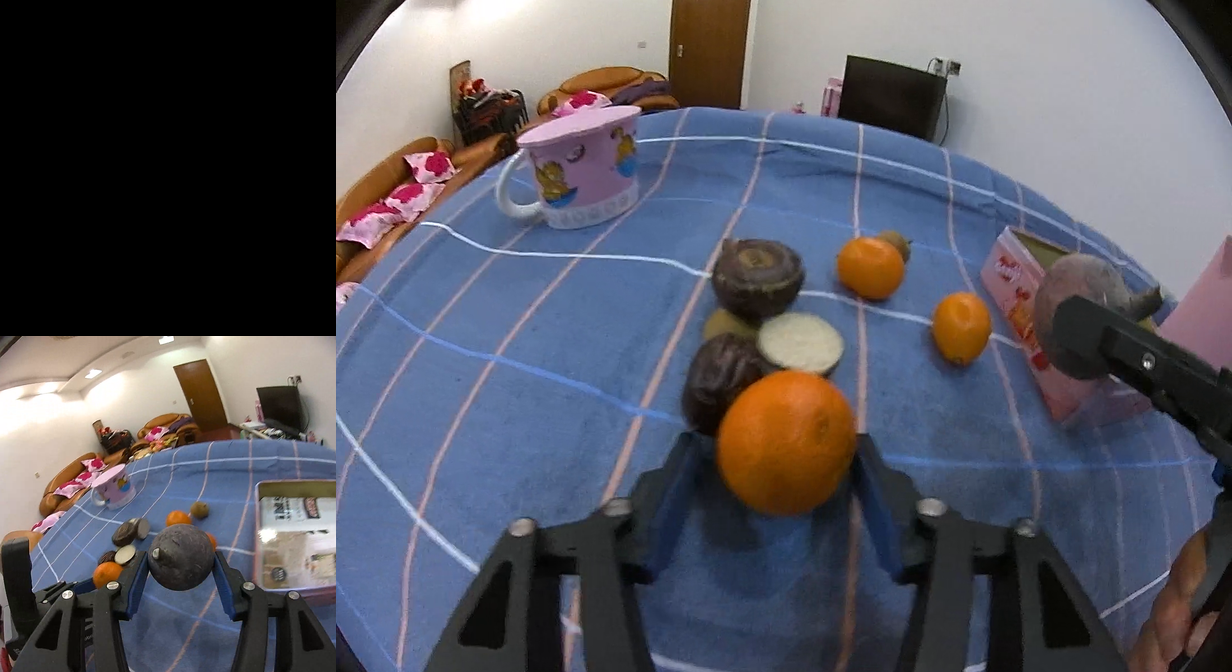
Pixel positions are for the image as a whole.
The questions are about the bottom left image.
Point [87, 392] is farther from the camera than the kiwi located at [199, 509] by 121.8 in.
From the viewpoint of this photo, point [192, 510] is 9.4 in away.
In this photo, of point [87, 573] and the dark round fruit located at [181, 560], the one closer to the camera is the dark round fruit located at [181, 560].
